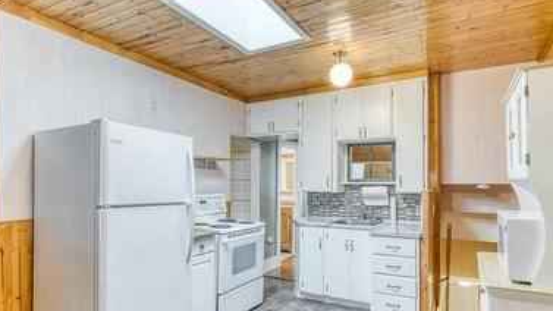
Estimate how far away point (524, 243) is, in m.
1.73
